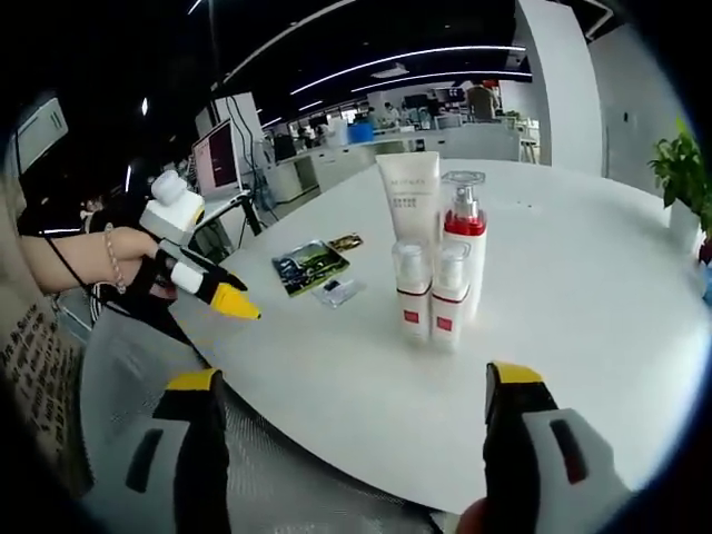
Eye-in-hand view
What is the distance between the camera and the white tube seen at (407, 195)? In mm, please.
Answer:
207
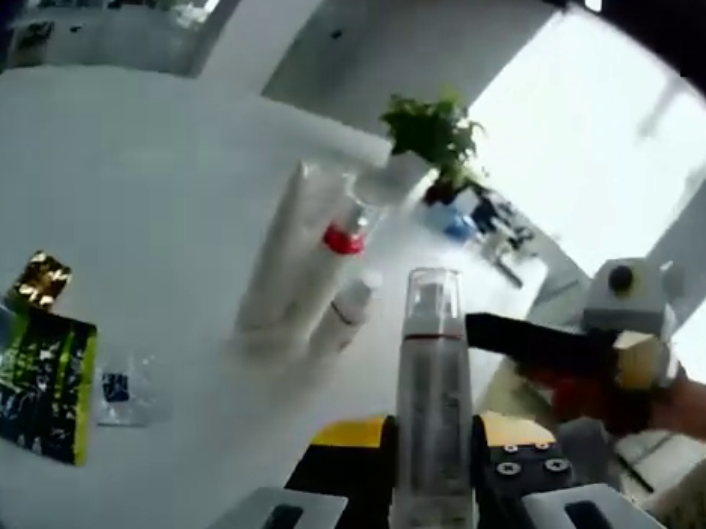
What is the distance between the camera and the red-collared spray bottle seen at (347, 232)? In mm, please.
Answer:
264
